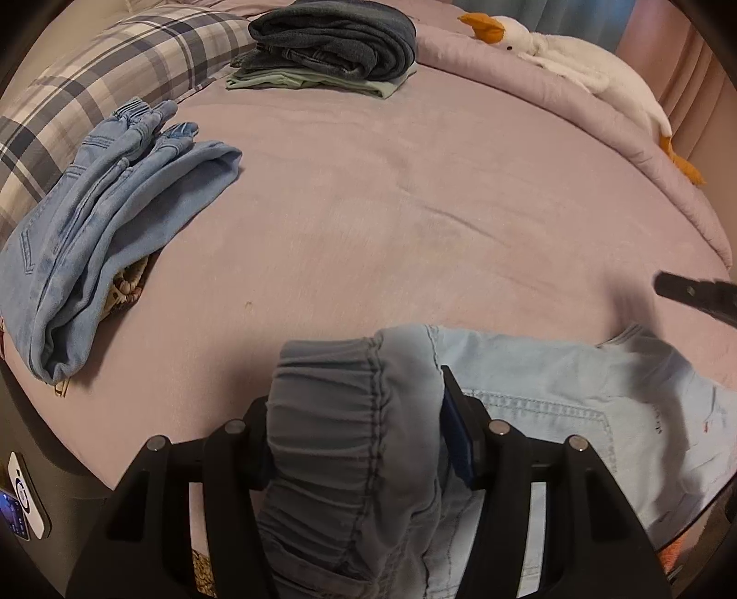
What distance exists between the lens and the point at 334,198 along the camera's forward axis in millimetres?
183

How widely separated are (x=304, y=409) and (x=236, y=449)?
3.0 centimetres

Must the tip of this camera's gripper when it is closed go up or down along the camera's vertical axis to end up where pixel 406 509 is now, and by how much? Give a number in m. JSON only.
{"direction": "down", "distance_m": 0.038}

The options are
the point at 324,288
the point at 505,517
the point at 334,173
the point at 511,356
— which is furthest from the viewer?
the point at 334,173

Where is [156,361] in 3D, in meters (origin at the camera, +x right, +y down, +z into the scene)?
(-0.113, 0.032, 0.120)

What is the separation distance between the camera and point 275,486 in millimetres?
82

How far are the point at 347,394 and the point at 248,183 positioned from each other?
170 millimetres

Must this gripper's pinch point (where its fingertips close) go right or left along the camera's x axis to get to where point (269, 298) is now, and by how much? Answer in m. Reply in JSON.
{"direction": "left", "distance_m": 0.051}

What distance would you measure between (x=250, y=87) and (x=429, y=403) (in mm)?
419

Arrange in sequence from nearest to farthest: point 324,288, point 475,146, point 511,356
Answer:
point 511,356 → point 324,288 → point 475,146

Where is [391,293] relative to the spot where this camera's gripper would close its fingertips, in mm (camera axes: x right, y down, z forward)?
(13, -39, 22)

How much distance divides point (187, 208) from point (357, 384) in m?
0.167

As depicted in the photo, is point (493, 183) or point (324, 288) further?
point (493, 183)

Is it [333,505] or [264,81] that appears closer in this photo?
[333,505]

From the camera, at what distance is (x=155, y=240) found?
14.4 centimetres

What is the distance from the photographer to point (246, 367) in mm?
126

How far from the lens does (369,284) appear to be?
154 millimetres

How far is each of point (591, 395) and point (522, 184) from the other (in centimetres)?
19.4

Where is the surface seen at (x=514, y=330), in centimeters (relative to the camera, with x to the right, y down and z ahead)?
(8.5, 1.6, 14.9)

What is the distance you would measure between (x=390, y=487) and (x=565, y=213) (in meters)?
0.267

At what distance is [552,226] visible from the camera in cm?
19.8

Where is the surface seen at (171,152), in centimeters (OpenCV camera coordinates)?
(-13.6, -10.4, 14.2)

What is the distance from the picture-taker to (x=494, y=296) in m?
0.158

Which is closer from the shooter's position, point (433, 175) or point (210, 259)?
point (210, 259)

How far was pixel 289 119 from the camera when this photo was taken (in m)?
0.234

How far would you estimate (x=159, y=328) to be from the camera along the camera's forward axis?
12.8 cm

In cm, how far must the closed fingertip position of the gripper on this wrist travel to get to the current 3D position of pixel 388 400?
3.5
